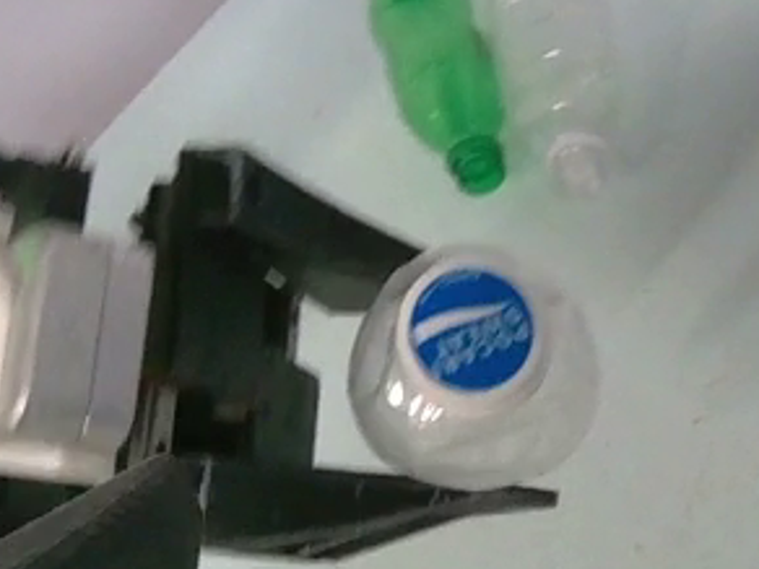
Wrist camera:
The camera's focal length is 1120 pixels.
Prompt: Would someone be mistaken to describe the green bottle at 443,71 as smaller than the blue cap at 471,326?
Response: yes

Prompt: A slot cut to match the width of the green bottle at 443,71 is used for the blue cap at 471,326. Is the slot too narrow or too wide for it?
Response: too wide

Prompt: Working up from the photo's lower edge, would the blue cap at 471,326 be met sooner than the green bottle at 443,71?
Response: yes

